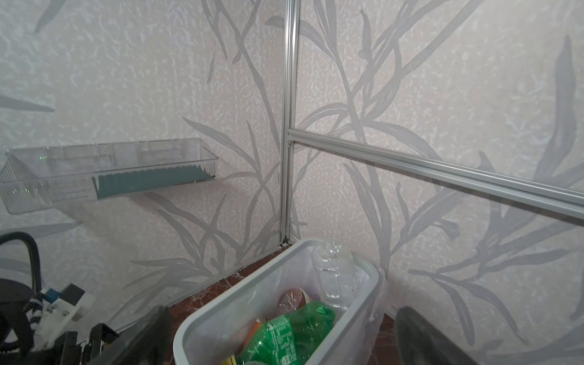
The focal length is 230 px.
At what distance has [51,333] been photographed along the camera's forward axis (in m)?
0.290

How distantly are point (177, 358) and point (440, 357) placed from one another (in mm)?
244

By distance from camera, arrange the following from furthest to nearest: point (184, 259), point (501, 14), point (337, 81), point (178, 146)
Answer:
1. point (184, 259)
2. point (337, 81)
3. point (178, 146)
4. point (501, 14)

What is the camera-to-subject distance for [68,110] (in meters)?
0.424

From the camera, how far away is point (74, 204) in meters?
0.469

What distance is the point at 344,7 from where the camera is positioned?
22.58 inches

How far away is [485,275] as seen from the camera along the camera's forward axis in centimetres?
47.0

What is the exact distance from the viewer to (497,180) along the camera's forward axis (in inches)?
16.24

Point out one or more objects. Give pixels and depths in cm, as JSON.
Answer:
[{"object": "bottles", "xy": [290, 336], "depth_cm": 29.9}]

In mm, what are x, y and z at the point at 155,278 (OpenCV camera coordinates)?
(-392, 258, 628)

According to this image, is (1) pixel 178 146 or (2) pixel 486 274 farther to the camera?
(1) pixel 178 146

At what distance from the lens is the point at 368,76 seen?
566mm

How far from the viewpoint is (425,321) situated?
8.1 centimetres

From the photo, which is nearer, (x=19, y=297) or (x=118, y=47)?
(x=19, y=297)

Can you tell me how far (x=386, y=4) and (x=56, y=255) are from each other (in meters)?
0.880

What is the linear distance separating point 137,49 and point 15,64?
0.194 m

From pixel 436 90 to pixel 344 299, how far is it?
413mm

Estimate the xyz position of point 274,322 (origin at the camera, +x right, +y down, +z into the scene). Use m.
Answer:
(-0.024, 0.178, 0.304)
